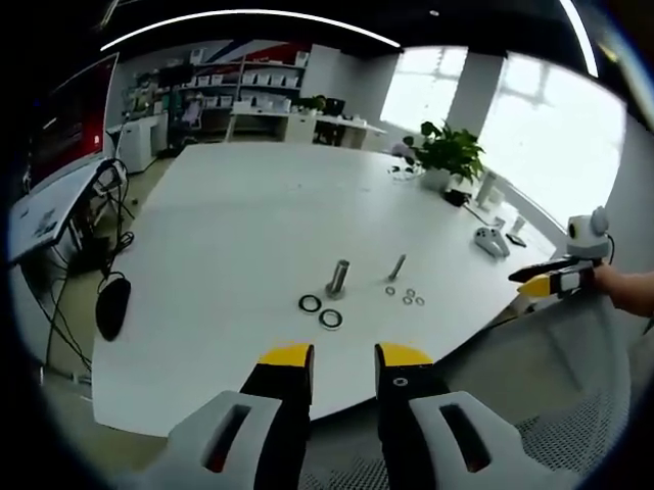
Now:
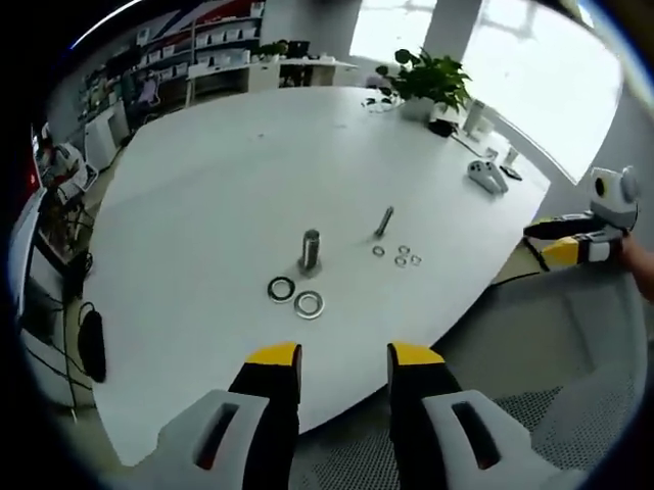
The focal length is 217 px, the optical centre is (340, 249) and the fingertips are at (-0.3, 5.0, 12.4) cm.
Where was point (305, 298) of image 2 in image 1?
[328, 314]
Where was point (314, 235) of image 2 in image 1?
[345, 263]
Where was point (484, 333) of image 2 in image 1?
[476, 364]
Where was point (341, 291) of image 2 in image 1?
[358, 314]
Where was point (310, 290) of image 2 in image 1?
[333, 309]
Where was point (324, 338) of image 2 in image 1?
[340, 346]
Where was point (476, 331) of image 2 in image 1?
[468, 364]
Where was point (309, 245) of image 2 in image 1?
[340, 270]
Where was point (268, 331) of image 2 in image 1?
[294, 333]
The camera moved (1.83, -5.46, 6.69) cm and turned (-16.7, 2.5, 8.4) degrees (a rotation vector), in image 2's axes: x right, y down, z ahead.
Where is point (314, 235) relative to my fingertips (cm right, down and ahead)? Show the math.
Same point in image 1: (345, 263)
Lens distortion: small
Without the rotation = (345, 263) rotated by (16.7, -2.5, -8.4) degrees = (333, 199)
Parallax in y = 199 - 235 = -36 px
Pixels from centre = 199 - 249 = -50 px
Depth = (focal length * move down - pixels from centre * move ahead) / parallax = (217 * (-5.46) - (-50) * 6.69) / (-36) = (-1184.82 - (-334.5)) / (-36) = -850.32 / (-36) = 23.6 cm
Right of the camera = (x - centre x) * depth / focal length = (314 - 340) * 23.6 / 217 = -2.8 cm
Down from the camera = (y - centre y) * depth / focal length = (235 - 249) * 23.6 / 217 = -1.5 cm
Offset = (right, down, depth) - fingertips = (-2.8, -1.5, 23.6) - (-0.3, 5.0, 12.4) = (-2.5, -6.5, 11.2) cm
Between the fingers? no
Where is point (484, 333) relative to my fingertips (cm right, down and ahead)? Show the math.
Same point in image 1: (476, 364)
Lens distortion: too large to triangulate
Estimated depth ≈ 25.4 cm
Right of the camera ≈ 21.6 cm
Down from the camera ≈ 12.6 cm
Offset = (right, down, depth) - fingertips = (21.6, 12.6, 25.4) - (-0.3, 5.0, 12.4) = (21.9, 7.6, 13.0) cm
Between the fingers? no
